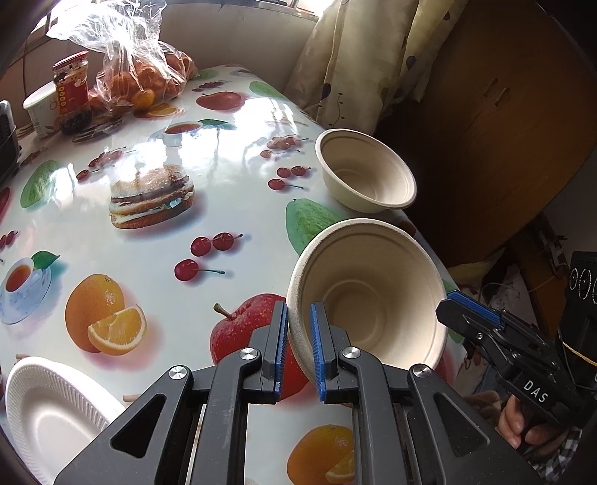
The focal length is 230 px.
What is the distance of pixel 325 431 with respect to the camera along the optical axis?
136 mm

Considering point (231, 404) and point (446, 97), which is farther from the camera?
point (446, 97)

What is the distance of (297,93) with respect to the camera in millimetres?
602

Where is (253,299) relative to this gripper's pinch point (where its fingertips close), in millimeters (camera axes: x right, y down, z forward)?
(-34, 4, 48)

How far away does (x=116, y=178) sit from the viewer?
18.7 centimetres

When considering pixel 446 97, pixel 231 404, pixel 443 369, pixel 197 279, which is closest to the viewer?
pixel 231 404

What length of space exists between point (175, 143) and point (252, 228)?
6.55 inches

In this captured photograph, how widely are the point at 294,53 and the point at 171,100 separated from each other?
465mm

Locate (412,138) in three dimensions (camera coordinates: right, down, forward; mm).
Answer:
(477, -457, 774)

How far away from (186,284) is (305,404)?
0.131 meters

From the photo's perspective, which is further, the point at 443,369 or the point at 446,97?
the point at 446,97

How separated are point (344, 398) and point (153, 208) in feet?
0.709

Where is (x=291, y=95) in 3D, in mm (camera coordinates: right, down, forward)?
(-18, -501, 622)

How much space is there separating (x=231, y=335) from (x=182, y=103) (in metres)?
0.375

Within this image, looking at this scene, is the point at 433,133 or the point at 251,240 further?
the point at 433,133

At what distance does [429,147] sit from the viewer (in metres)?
0.730

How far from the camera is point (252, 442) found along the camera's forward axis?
0.387ft

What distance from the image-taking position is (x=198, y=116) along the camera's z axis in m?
0.287

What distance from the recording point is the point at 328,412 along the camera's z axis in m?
0.145

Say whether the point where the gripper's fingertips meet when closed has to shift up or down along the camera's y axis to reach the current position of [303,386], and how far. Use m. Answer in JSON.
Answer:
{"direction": "down", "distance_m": 0.069}

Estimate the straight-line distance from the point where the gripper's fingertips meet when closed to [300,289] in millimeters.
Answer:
12

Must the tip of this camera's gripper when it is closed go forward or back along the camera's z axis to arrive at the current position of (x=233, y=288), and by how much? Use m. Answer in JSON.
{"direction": "forward", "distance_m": 0.046}

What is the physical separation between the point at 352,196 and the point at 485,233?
786 mm

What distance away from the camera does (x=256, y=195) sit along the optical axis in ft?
0.772

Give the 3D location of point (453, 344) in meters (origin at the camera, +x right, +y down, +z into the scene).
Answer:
(0.193, 0.116, 0.216)

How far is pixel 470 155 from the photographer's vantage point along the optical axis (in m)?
0.606

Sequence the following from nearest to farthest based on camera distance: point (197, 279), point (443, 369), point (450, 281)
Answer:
point (197, 279) < point (443, 369) < point (450, 281)
